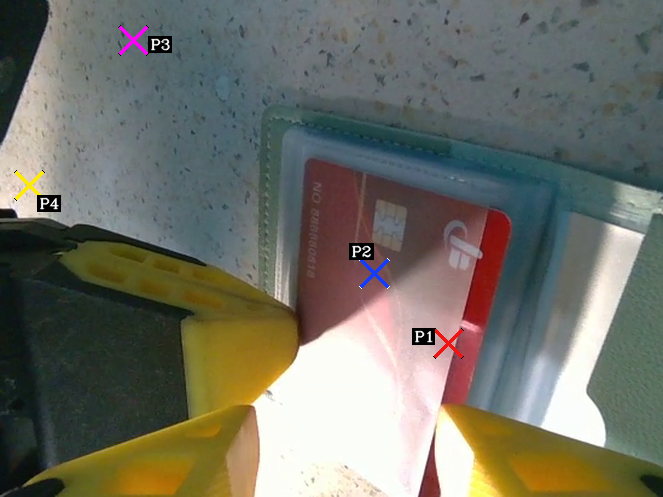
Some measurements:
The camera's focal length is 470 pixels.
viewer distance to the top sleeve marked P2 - 12 centimetres.
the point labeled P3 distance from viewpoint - 18 centimetres.
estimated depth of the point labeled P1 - 11 centimetres.
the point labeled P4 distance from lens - 30 centimetres.
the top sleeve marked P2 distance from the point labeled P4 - 27 centimetres.
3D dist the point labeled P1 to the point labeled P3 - 16 centimetres.
